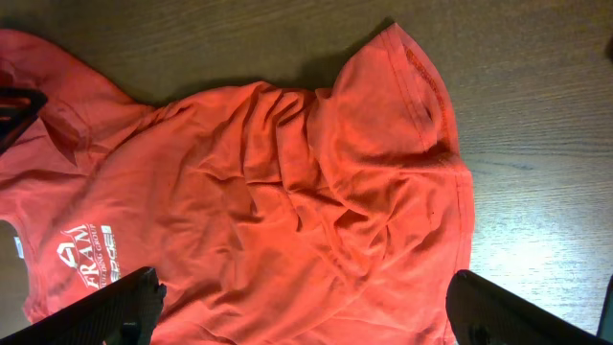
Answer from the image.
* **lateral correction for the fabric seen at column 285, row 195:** left
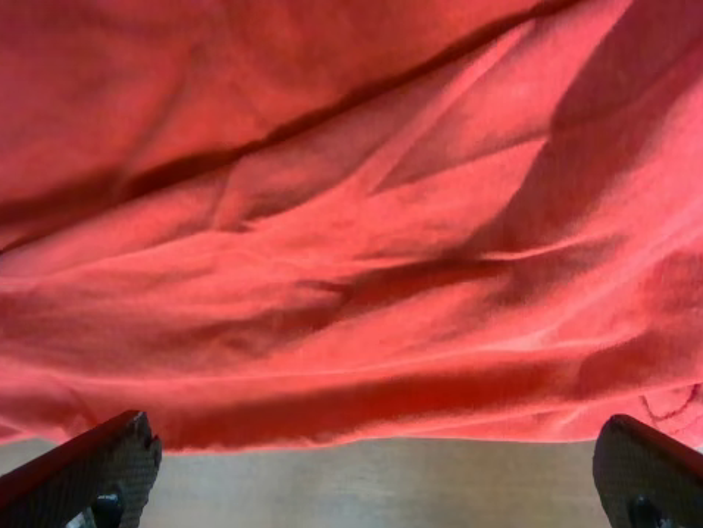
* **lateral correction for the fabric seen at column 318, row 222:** left
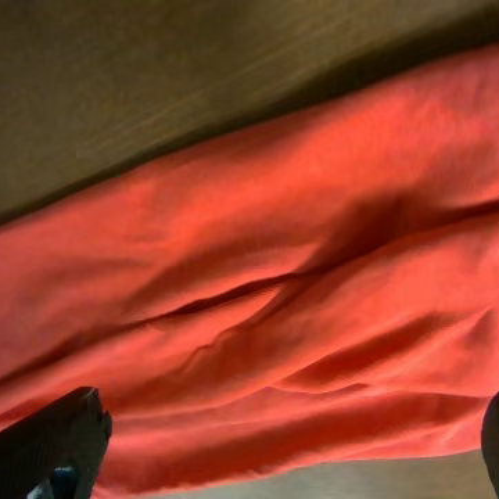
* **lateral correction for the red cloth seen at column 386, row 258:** right
